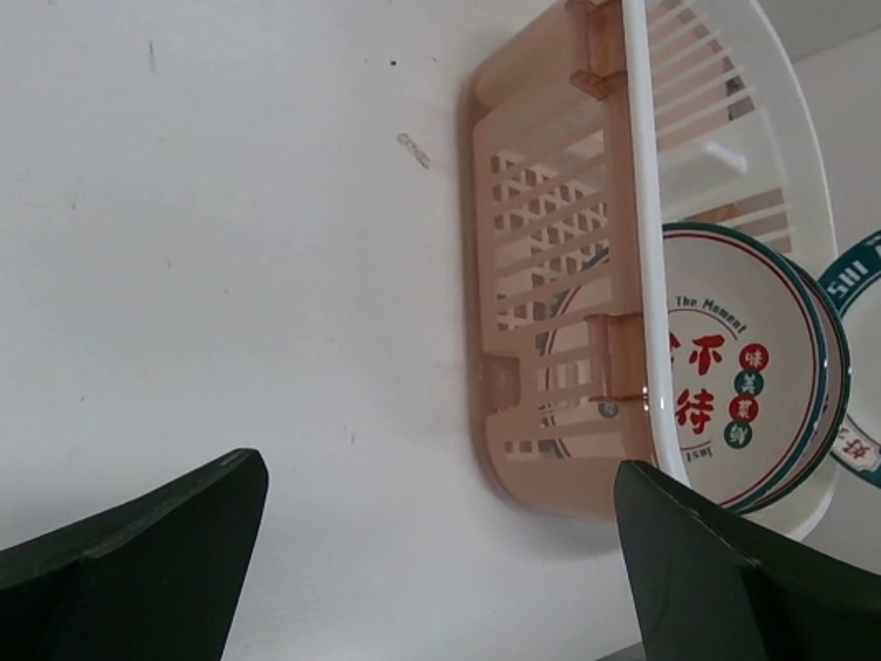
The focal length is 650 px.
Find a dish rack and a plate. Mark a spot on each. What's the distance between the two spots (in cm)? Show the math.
Dish rack: pixel (633, 114), depth: about 34.2 cm
Plate: pixel (747, 346), depth: about 40.7 cm
Gap across the image: about 14.7 cm
Depth gap = 40.7 - 34.2 = 6.5 cm
Distance = sqrt(gap across the image^2 + depth gap^2) = sqrt(14.7^2 + 6.5^2) = 16.1 cm
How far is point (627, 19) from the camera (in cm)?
34.6
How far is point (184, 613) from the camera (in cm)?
10.9
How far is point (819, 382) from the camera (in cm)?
36.4
